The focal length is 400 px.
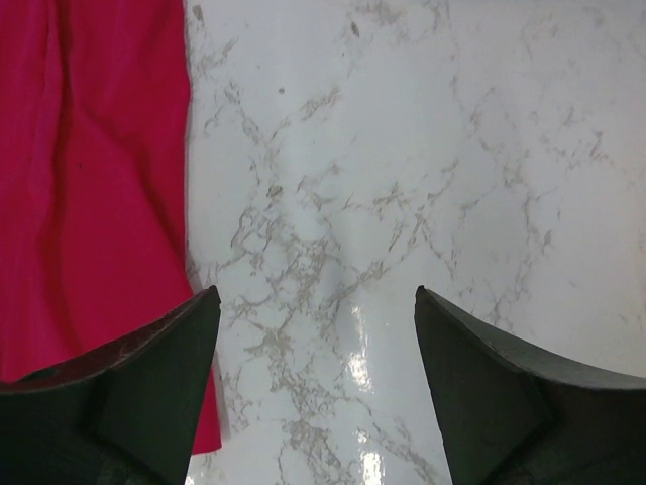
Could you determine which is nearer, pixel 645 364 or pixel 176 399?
pixel 176 399

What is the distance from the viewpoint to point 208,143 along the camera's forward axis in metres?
0.305

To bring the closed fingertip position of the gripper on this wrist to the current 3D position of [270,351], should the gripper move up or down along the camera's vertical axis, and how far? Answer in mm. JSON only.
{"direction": "down", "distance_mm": 58}

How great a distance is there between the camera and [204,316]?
0.128 m

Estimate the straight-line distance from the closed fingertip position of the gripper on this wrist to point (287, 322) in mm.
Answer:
148

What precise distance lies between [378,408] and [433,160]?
193 millimetres

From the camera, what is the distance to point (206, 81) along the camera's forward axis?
12.26 inches

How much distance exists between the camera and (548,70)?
32.3cm

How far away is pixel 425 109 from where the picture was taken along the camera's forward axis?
0.315 m

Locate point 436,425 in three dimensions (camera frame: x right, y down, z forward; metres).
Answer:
(0.084, 0.133, 0.286)

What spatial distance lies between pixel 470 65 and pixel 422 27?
0.051 metres

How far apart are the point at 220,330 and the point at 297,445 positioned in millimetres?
98

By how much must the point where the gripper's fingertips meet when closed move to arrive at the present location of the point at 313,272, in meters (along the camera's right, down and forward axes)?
(-0.004, 0.001, 0.147)

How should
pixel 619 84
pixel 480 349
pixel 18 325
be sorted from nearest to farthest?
pixel 480 349 < pixel 18 325 < pixel 619 84

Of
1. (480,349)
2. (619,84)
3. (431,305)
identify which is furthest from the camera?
(619,84)

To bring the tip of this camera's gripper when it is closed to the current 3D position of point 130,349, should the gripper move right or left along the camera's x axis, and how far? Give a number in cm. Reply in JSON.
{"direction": "left", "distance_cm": 4.2}

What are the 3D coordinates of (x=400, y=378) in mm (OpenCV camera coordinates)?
(58, 99, 289)

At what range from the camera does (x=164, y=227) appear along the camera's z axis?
0.287m

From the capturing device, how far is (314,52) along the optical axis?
1.043 ft

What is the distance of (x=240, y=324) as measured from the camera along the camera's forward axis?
0.289 metres

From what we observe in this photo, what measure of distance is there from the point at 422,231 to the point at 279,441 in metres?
0.186

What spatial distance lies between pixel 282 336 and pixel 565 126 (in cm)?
28.1

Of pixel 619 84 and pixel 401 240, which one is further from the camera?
pixel 619 84

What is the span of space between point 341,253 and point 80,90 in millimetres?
230

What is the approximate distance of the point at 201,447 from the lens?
0.264m

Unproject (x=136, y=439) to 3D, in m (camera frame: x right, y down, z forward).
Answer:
(-0.039, 0.041, 0.082)
